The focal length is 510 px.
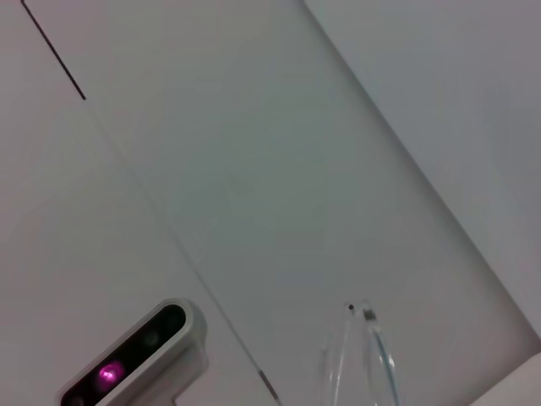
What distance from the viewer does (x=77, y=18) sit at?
62.5 centimetres

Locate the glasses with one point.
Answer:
(365,359)

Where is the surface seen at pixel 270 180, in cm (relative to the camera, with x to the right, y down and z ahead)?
(-0.7, -3.0, 65.2)

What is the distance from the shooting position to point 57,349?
0.611 m

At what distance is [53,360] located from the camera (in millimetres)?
611

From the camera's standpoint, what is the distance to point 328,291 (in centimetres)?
64.7

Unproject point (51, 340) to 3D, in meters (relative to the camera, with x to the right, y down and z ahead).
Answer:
(-0.266, 0.161, 0.611)

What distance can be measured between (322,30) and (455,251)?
33.2cm

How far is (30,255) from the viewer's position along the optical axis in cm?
61.2

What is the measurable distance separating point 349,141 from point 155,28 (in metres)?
0.282

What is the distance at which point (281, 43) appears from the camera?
0.657 m

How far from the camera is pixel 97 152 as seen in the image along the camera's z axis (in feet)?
2.036

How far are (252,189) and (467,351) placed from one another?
0.338 metres

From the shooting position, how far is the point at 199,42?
0.641 m

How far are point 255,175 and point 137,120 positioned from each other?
159 millimetres
